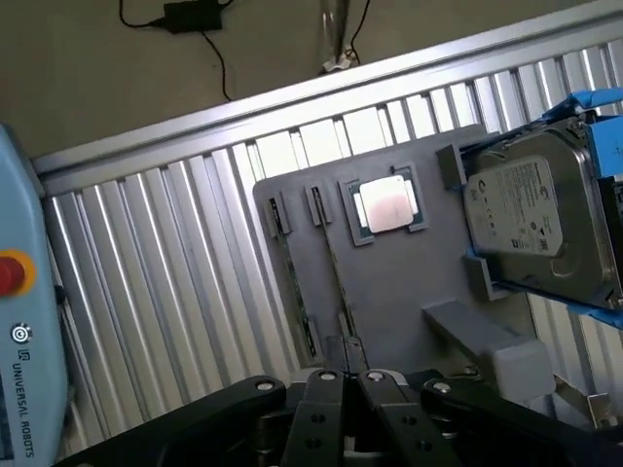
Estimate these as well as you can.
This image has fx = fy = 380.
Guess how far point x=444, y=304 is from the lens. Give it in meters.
0.332 meters.
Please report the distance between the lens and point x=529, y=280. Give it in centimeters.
25.5 centimeters.
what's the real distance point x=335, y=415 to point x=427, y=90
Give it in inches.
12.4 inches.
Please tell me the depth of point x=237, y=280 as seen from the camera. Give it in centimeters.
34.2 centimeters.
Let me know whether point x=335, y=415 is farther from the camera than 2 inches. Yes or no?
Yes.
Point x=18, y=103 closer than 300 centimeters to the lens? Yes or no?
Yes.
